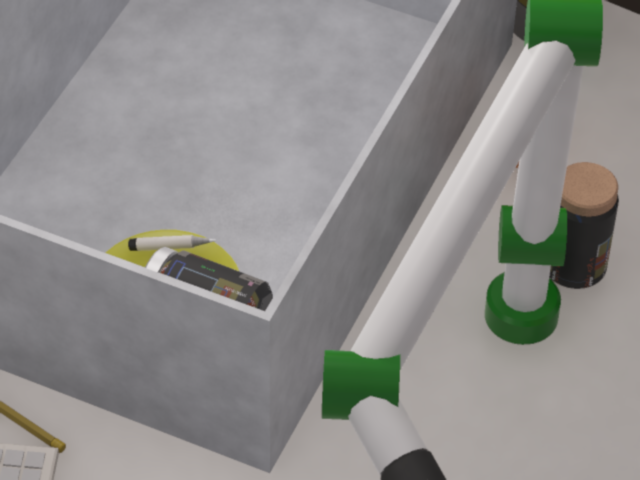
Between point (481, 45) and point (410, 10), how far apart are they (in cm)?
17.1

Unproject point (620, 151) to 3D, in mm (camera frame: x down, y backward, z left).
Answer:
(-89, -2253, -303)

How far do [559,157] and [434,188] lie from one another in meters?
0.334

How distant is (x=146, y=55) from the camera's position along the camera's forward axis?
232.7 centimetres

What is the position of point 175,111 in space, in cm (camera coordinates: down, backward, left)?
(-13.1, -227.5, 14.7)

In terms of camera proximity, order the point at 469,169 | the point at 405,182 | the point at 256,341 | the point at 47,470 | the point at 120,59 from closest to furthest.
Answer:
the point at 469,169, the point at 256,341, the point at 47,470, the point at 405,182, the point at 120,59

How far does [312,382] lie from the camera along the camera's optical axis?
2028 millimetres

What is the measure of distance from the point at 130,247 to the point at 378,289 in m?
0.240

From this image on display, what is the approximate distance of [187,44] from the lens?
2.338 m

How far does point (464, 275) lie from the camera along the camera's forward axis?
2145 millimetres

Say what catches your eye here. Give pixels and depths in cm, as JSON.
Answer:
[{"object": "jar", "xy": [587, 224], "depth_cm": 205.7}]

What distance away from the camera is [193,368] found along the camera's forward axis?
192.4cm

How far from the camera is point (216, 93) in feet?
7.522

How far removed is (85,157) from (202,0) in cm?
25.3

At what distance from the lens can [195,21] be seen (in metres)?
2.361

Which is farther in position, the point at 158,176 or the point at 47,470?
the point at 158,176

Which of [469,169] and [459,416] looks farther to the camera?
[459,416]

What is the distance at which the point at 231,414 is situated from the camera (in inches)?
76.78
